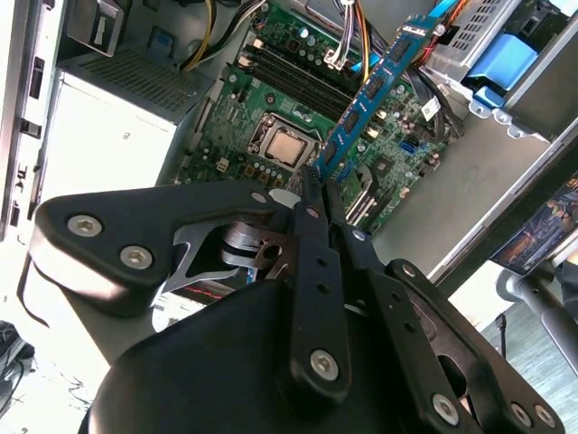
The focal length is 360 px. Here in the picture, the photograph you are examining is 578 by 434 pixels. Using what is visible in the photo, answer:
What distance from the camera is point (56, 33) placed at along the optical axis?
0.681ft

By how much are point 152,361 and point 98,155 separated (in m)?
0.24

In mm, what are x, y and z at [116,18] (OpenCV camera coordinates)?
(-104, -119, 215)

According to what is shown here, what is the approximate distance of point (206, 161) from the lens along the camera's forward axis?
408mm

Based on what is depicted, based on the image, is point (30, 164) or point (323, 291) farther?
point (30, 164)

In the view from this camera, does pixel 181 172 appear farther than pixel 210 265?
Yes

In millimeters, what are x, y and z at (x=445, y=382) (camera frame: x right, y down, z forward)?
(33, 35, 75)

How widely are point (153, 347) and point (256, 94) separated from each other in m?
0.34

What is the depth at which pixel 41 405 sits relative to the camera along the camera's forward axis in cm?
186.4

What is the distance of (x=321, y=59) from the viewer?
34.5 cm

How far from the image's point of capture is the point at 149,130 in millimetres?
246

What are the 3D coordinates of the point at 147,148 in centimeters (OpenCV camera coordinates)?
(-9.9, -4.6, 25.3)

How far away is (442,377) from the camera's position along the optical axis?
0.08 meters

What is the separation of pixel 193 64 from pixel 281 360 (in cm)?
33.5

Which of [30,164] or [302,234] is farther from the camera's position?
[30,164]

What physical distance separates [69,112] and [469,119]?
36.2 cm

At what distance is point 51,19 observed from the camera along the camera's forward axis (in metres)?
0.20

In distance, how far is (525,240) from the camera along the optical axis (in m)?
0.47

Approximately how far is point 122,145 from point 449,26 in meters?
0.27

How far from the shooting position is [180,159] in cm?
41.2

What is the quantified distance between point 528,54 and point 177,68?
0.29 m

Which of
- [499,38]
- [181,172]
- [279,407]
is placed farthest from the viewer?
[181,172]

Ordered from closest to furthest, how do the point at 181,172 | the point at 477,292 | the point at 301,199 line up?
1. the point at 301,199
2. the point at 181,172
3. the point at 477,292
